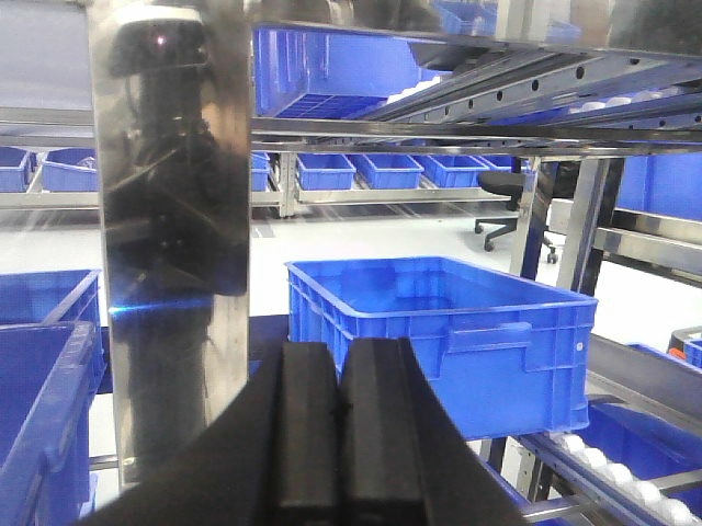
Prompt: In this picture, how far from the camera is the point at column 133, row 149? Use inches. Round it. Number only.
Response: 6

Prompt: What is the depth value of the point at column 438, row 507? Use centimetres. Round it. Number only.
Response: 7

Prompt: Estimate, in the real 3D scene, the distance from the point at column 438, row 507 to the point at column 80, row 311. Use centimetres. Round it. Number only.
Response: 62

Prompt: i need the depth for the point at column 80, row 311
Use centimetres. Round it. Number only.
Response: 61

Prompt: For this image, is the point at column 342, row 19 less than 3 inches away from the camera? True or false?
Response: False

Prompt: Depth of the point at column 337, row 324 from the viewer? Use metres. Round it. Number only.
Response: 0.68

